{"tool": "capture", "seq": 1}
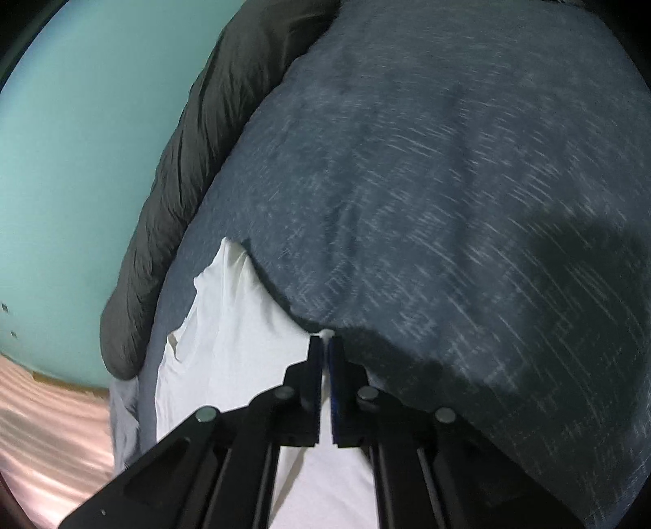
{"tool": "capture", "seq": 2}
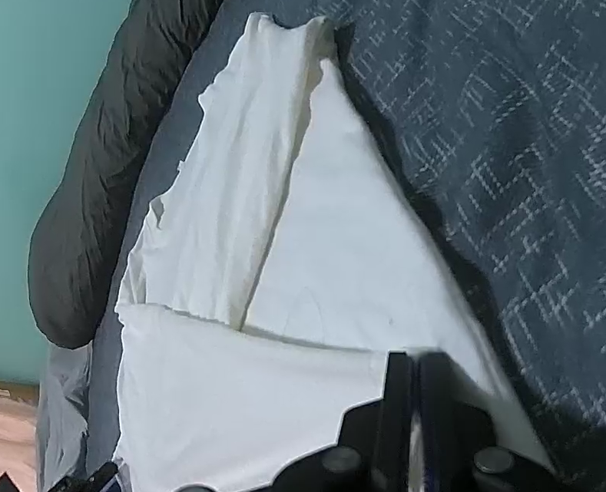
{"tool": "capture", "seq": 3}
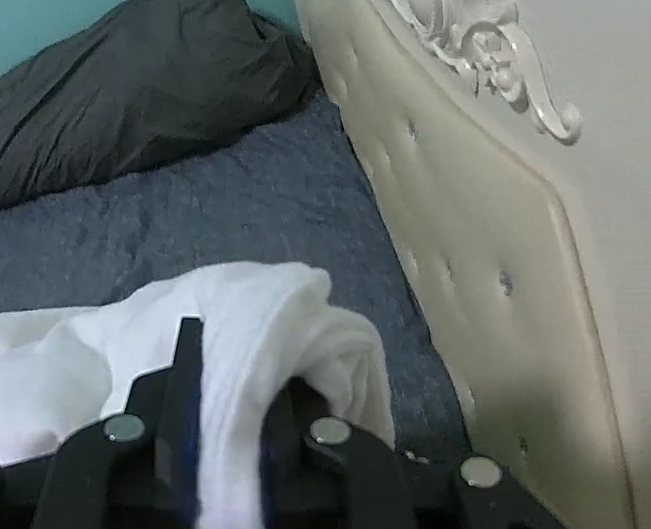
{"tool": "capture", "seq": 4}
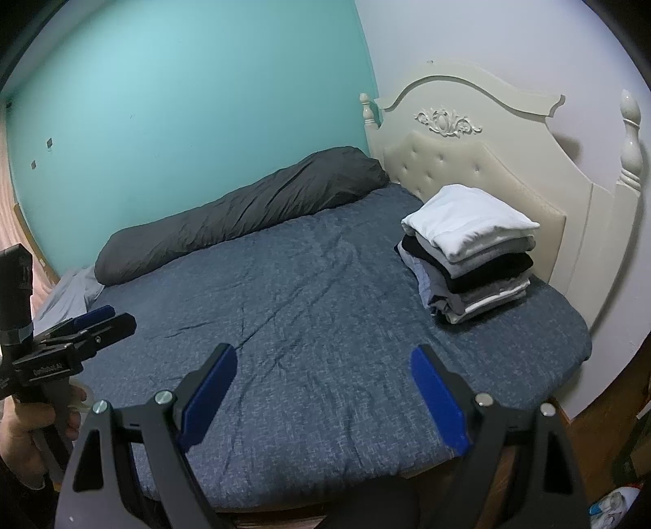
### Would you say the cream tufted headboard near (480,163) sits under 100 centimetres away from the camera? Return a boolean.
True

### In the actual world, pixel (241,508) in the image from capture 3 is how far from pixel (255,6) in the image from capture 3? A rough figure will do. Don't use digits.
One hundred seven centimetres

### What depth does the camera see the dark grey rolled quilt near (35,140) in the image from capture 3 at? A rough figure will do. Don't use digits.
Seventy-nine centimetres

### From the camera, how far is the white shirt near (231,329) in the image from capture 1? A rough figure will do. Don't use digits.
Twenty-two centimetres

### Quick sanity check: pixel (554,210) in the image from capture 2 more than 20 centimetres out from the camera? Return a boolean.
False

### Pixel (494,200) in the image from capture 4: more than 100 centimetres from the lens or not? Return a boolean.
False

